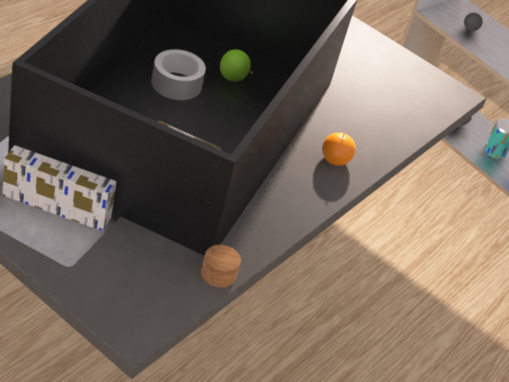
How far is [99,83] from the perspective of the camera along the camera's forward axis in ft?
6.407

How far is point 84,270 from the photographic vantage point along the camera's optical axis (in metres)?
1.603

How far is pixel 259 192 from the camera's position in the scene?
182.4cm

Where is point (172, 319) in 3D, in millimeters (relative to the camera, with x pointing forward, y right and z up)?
(1567, -130, -202)

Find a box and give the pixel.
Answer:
(58,188)

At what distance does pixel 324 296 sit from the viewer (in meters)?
2.589

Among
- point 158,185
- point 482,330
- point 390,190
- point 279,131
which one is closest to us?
point 158,185

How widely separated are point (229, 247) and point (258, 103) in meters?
0.455

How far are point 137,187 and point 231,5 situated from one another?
0.595 m

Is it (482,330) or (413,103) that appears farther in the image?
(482,330)

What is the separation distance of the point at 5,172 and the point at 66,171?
105 millimetres

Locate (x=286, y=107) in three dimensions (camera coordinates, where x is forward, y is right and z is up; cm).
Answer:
(174.5, 5.7, 14.6)

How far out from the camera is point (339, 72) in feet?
7.073

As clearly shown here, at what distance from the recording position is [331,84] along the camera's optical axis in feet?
6.939

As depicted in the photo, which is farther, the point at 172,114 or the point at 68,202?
the point at 172,114

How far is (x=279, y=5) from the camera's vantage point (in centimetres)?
203.4

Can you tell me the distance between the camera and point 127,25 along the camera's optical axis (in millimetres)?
1966

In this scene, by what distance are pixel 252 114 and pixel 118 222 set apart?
0.419 meters
